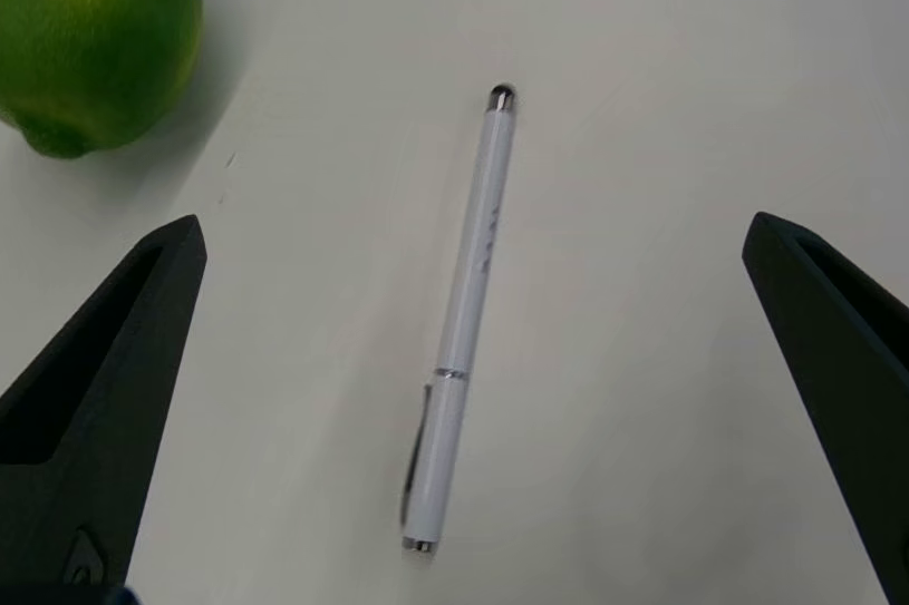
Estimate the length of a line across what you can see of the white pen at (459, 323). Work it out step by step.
Real size ≈ 14.2 cm
Edge pixels: (414, 551), (507, 86)
Apparent size = √((507 − 414)² + (551 − 86)²) = 474 px
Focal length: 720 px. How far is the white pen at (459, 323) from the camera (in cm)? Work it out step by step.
Distance = focal length × real size / apparent size = 720 × 14.2 / 474 = 21.6 cm
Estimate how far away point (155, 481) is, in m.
0.208
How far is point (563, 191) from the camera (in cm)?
22.2
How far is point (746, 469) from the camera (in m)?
0.193
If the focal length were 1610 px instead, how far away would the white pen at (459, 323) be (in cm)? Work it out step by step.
Distance = focal length × real size / apparent size = 1610 × 14.2 / 474 = 48.2 cm
